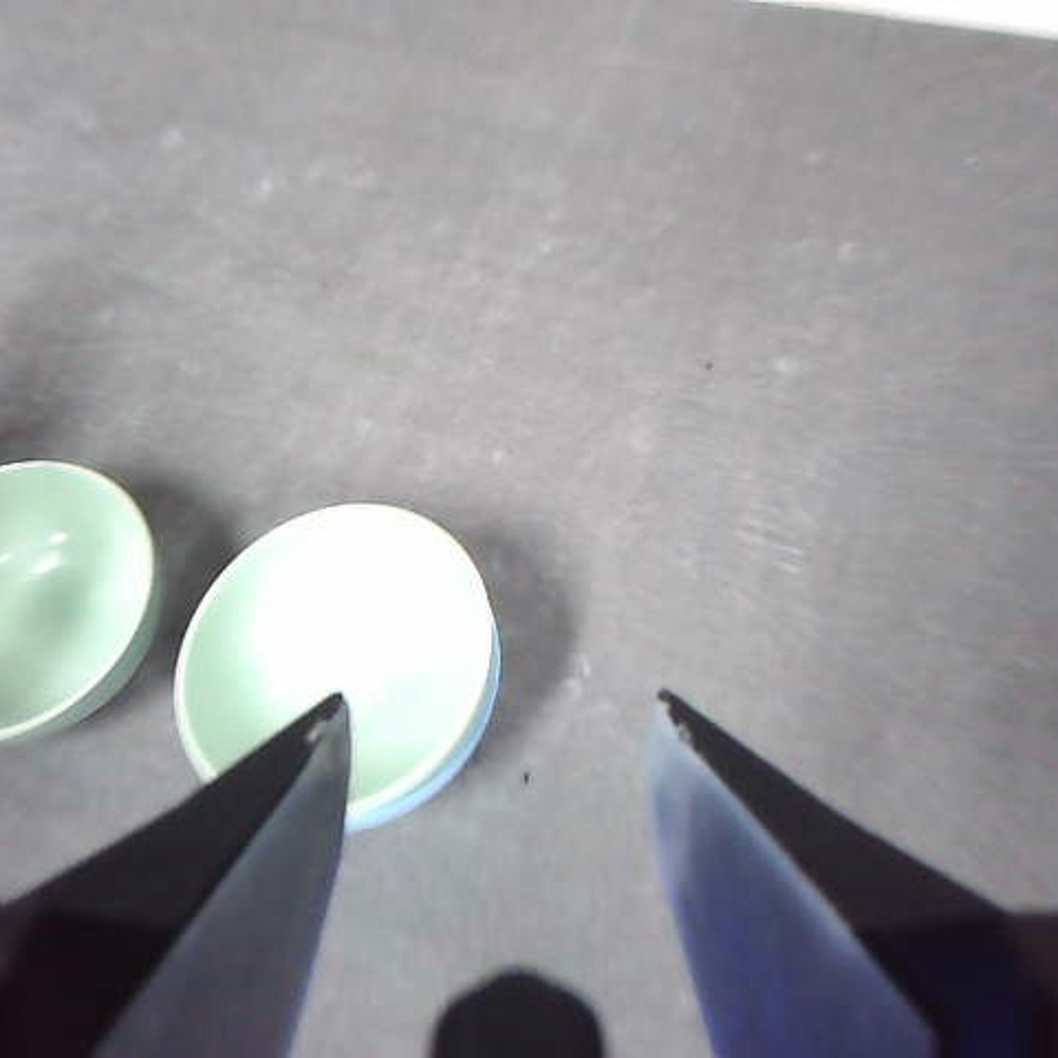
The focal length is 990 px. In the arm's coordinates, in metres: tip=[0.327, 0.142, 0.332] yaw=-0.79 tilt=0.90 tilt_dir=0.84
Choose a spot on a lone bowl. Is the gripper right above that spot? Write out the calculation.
Lone bowl: pixel (3, 598)
Going straight down, the gripper lands at: (540, 978)
Offset right in the picture: about -0.265 m
Offset up in the picture: about 0.171 m
Picture right, in the arm's axes = (cos(yaw), sin(yaw)) = (cos(-0.79), sin(-0.79)) = (0.704, -0.710)
Picture up, in the arm's axes = (-sin(yaw), cos(yaw)) = (0.710, 0.704)
Move = offset right * picture right + offset up * picture up = -0.265 * (0.704, -0.710) + 0.171 * (0.710, 0.704) = (-0.065, 0.309) m
New position = tip + move = (0.327, 0.142) + (-0.065, 0.309) = (0.262, 0.451) m
Distance to move = sqrt((-0.065)^2 + 0.309^2) = 0.316 m
Lined up (within 0.02 m)? 0.316 >= 0.02, so no
